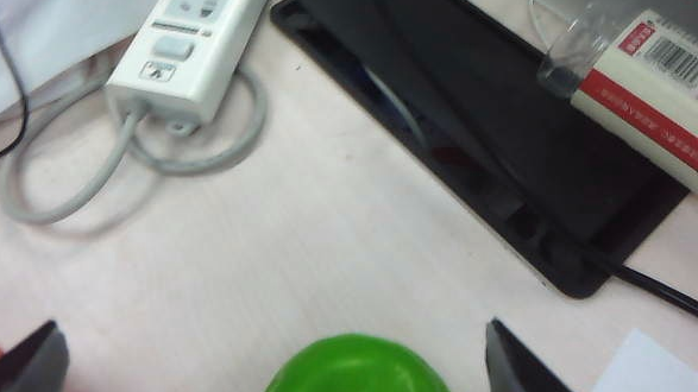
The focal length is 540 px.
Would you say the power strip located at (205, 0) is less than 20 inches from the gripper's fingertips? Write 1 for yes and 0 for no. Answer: 1
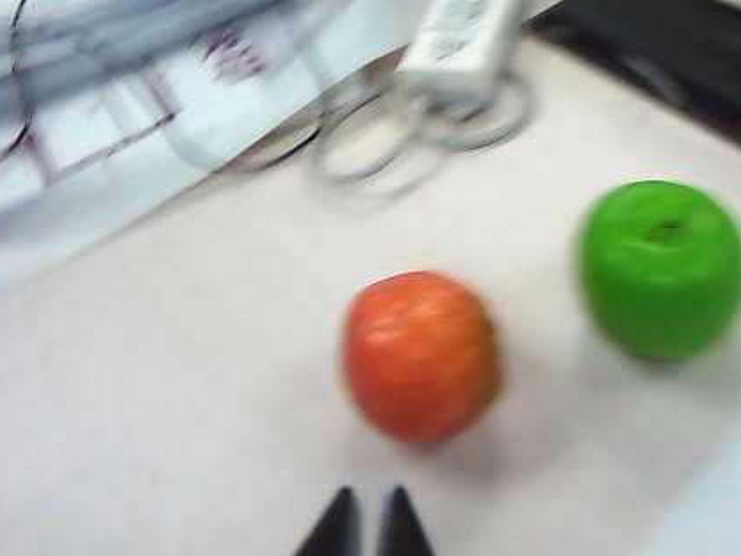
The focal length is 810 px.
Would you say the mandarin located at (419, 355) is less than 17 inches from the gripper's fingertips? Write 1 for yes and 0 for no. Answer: 1
